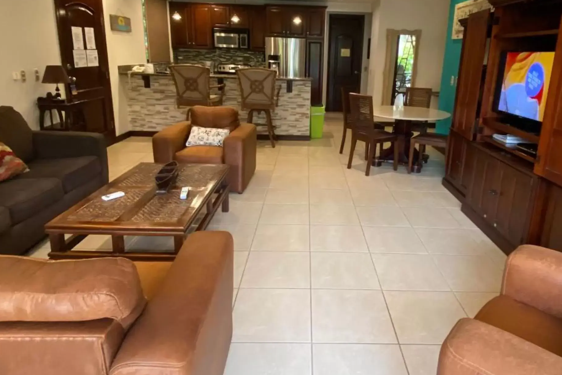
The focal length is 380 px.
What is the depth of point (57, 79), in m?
3.79
